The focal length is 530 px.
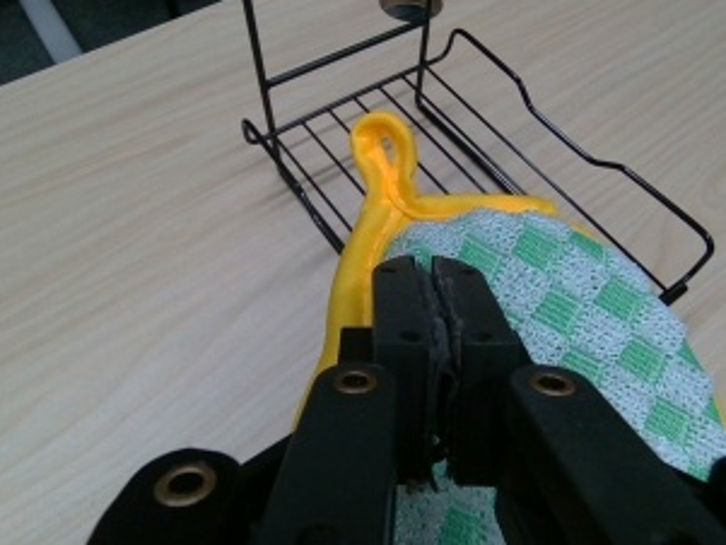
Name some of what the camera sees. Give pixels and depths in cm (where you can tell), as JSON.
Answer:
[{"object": "black wire rack", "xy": [495, 131]}, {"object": "round pot holder", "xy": [580, 312], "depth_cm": 13.2}]

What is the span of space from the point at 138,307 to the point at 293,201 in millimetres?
103

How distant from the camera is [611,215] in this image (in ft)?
1.001

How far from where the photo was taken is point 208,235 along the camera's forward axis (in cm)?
29.8

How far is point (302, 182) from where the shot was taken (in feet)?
1.043

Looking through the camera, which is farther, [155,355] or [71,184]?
[71,184]

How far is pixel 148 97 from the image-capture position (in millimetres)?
351

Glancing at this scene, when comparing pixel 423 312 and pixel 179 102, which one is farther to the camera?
pixel 179 102

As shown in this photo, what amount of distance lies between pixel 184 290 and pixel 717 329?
28.3cm

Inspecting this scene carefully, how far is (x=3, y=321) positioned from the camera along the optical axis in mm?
272

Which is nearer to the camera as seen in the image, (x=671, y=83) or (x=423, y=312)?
(x=423, y=312)

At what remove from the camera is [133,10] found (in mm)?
1374

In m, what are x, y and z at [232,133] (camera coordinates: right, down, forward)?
(-0.083, -0.088, 0.336)

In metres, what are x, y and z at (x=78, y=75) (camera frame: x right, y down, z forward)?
(-0.194, -0.134, 0.361)

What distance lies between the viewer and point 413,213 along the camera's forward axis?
160mm

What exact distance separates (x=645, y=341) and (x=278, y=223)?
215 millimetres

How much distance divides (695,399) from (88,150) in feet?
1.118

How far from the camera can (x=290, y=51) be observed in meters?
0.376
